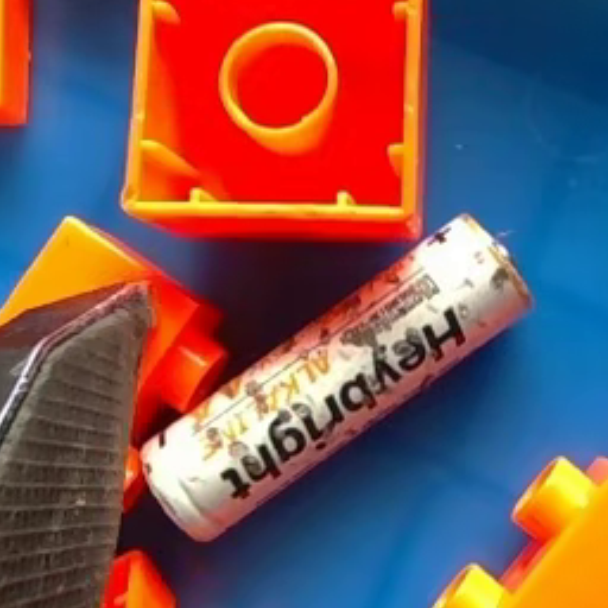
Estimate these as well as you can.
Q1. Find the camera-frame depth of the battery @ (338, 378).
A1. 112 millimeters.

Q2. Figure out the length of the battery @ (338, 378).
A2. 51 millimeters.

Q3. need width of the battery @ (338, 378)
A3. 14 millimeters.

